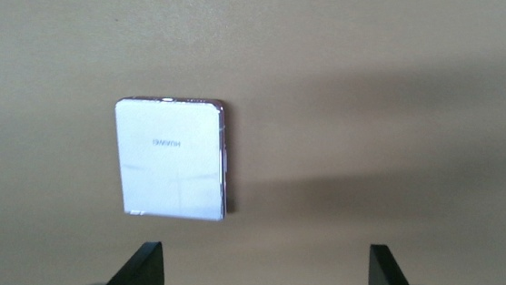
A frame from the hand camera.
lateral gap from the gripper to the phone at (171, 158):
left: 7.2 centimeters
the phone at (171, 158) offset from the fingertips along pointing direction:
8.1 centimeters
